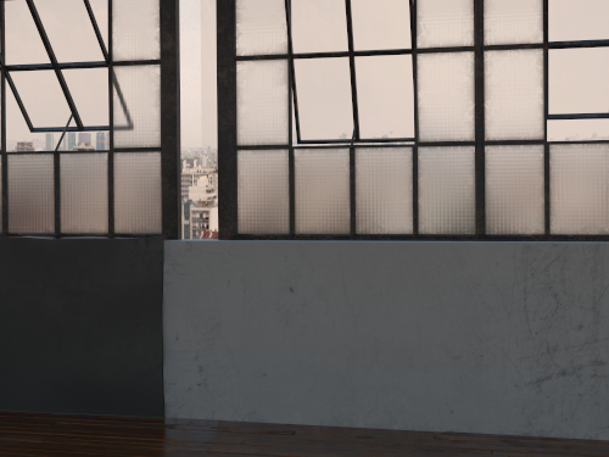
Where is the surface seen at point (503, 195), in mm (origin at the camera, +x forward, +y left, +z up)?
(5167, -939, 157)

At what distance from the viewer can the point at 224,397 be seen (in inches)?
211

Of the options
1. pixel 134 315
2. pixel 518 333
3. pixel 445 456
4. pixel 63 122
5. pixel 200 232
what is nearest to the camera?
pixel 445 456

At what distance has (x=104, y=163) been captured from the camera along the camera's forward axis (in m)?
5.59

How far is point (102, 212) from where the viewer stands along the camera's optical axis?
5.60m

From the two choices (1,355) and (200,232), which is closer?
(1,355)

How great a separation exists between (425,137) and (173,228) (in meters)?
1.35

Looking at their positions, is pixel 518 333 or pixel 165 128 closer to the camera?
pixel 518 333

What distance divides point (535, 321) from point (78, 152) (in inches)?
96.6

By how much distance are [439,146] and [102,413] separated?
2.15 meters

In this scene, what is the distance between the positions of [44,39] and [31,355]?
1.63m

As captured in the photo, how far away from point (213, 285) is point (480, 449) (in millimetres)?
1491

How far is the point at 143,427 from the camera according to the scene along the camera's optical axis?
5211 mm

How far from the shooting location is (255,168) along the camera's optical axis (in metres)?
5.42

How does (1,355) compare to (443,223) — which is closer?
(443,223)

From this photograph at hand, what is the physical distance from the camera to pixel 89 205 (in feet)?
18.4

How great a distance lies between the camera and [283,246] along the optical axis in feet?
17.2

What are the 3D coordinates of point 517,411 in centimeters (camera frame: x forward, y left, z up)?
(505, -97, -84)

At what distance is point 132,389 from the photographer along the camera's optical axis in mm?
5415

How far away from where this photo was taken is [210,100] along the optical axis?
110ft

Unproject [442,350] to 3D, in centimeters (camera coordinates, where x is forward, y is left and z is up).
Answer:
(511, -64, -57)

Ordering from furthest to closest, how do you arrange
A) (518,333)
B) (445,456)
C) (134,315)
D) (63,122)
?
(63,122), (134,315), (518,333), (445,456)

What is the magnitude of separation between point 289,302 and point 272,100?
1.01 m
